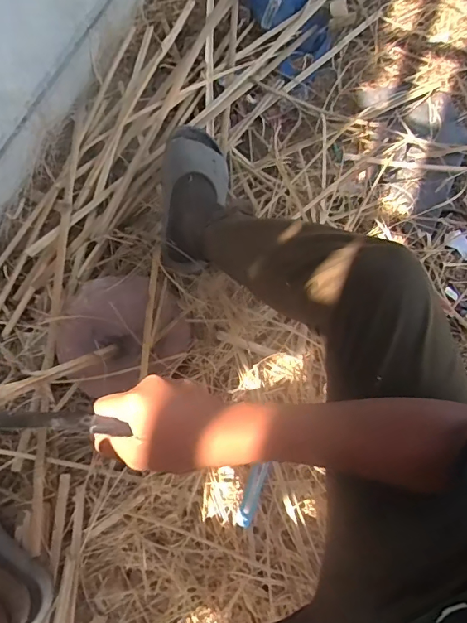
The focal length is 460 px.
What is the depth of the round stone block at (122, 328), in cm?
75.8
